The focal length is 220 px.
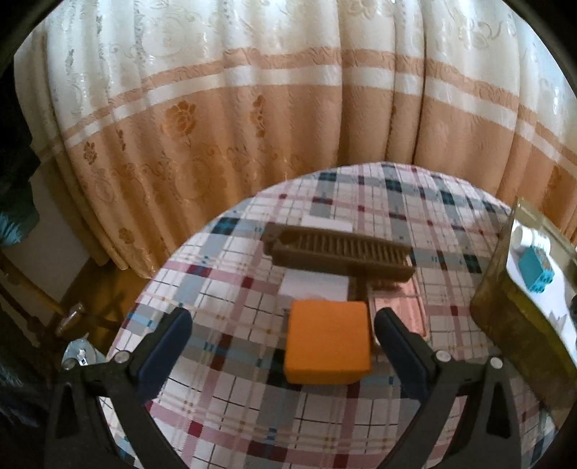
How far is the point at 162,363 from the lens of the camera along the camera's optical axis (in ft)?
0.23

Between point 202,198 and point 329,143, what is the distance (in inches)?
12.85

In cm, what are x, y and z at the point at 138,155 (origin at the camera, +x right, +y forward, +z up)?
(-35.6, 42.8, 22.7)

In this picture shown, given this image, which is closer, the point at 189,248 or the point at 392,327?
the point at 392,327

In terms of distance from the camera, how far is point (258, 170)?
37.5cm

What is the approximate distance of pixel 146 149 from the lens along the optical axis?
434mm

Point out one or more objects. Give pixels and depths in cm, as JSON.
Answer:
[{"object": "block", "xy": [327, 343], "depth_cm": 9.3}, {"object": "plaid worktop", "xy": [252, 415], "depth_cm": 9.6}]

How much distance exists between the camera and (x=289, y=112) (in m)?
0.36

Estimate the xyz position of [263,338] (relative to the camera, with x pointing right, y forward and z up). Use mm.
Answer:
(-12, 130, -57)

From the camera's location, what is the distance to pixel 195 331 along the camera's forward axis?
0.427 feet

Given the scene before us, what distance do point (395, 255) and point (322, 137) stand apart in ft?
0.89

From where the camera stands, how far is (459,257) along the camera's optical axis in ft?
0.54

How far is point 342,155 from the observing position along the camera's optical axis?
0.36m

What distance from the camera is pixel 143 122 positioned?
385 mm

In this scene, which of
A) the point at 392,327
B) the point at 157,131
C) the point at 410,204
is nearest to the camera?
the point at 392,327

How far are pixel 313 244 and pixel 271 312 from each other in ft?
0.17

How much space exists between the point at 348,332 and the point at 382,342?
18mm

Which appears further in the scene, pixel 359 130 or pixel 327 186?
pixel 359 130
